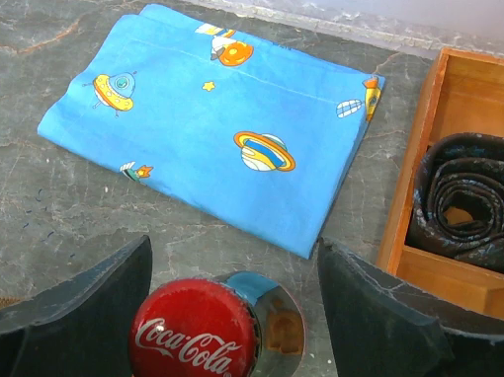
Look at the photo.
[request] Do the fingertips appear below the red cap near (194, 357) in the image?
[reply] no
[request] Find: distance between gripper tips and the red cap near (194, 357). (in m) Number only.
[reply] 0.074
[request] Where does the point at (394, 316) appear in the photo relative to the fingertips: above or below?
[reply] below
